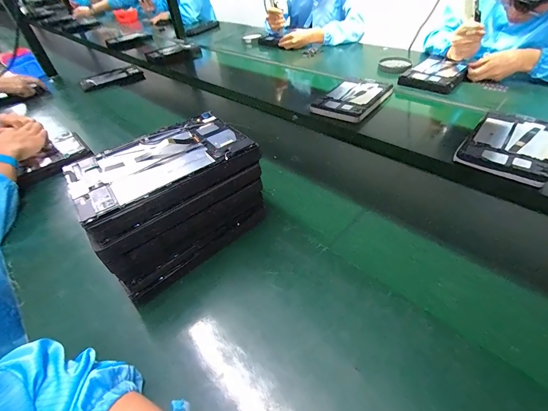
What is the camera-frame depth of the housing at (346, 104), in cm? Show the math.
Edges: (309, 109), (392, 85)
Actual size across the line of sight ~ 26.1 cm
Apparent size = sqrt((392 - 309)**2 + (109 - 85)**2) = 86 px
Focal length ~ 280 px
Distance from the camera = focal length * actual size / apparent size = 280 * 26.1 / 86 = 85.0 cm
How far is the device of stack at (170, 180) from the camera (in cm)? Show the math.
Edges: (77, 216), (258, 144)
Actual size across the line of sight ~ 29.0 cm
Apparent size = sqrt((258 - 77)**2 + (216 - 144)**2) = 195 px
Distance from the camera = focal length * actual size / apparent size = 280 * 29.0 / 195 = 41.6 cm
